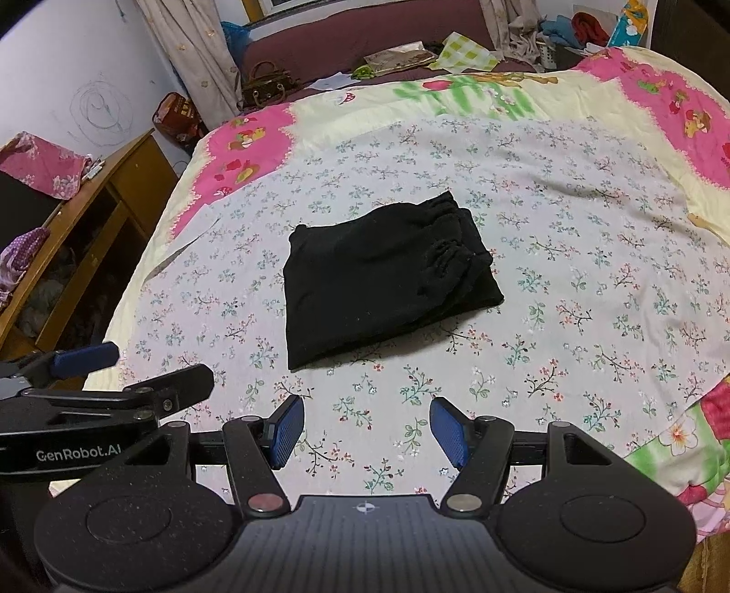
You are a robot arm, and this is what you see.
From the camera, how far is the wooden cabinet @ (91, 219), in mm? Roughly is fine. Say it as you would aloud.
eight hundred thirty-three millimetres
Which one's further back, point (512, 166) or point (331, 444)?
point (512, 166)
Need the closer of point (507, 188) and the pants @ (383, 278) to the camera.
the pants @ (383, 278)
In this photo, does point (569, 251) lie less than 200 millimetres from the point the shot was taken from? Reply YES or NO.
NO
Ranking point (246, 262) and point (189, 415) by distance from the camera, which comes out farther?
point (246, 262)
